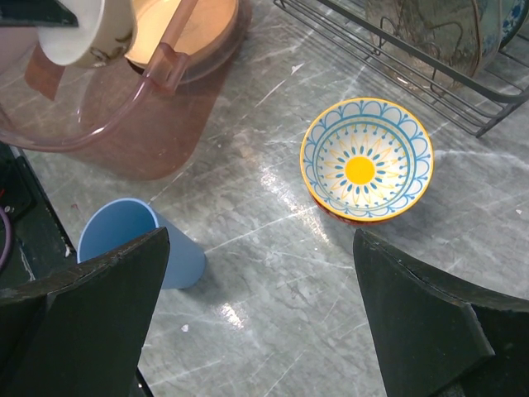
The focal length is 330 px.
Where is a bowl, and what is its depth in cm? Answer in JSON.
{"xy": [366, 156], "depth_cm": 35.2}
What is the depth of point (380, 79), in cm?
43.8
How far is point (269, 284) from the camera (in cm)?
37.9
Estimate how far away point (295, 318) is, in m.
0.359
